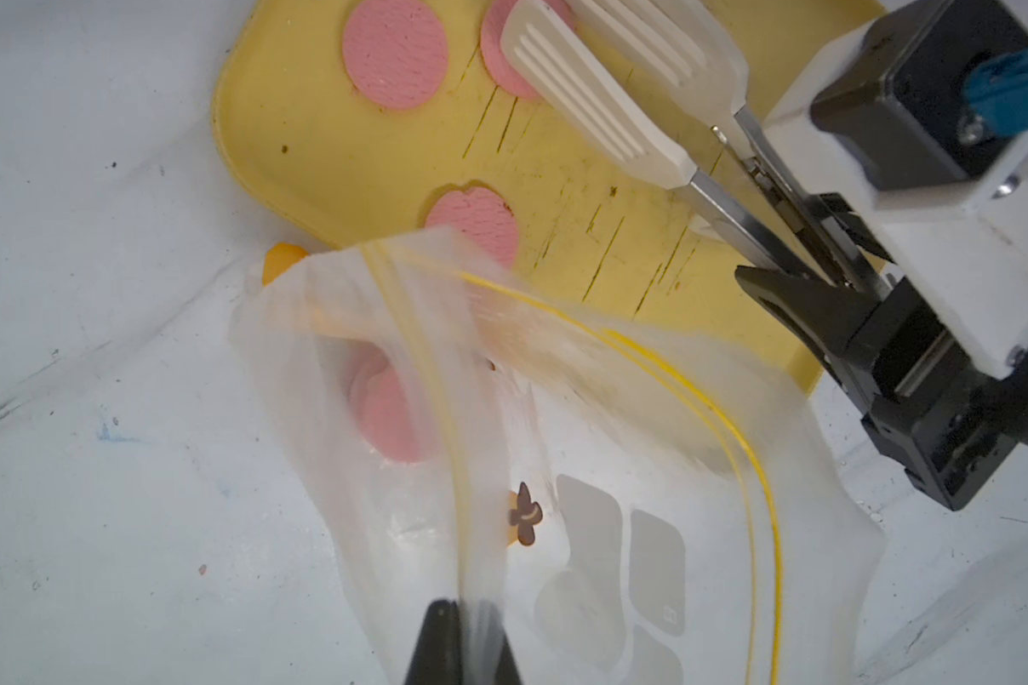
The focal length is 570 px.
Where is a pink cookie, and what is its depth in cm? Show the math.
Location: (392, 29)
Edges: (342, 49), (447, 49)
Apparent size = 447 - 342 = 105 px
True size ≈ 4.3 cm
Depth = focal length · true size / apparent size = 570 · 4.3 / 105 = 23.3 cm
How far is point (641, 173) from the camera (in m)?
0.227
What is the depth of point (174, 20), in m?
0.218
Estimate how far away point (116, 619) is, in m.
0.250
